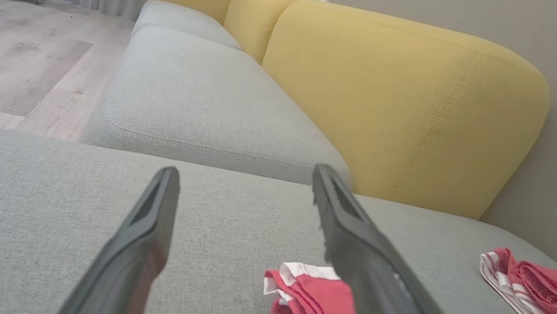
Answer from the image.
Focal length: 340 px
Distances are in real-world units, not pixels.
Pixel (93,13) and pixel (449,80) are three hundred twenty-eight centimetres apart.
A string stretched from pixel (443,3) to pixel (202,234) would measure one hundred sixteen centimetres.
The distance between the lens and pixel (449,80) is sixty-eight centimetres.
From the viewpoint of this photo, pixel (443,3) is one hundred thirteen centimetres away.
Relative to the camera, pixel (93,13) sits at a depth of two hundred ninety-five centimetres.
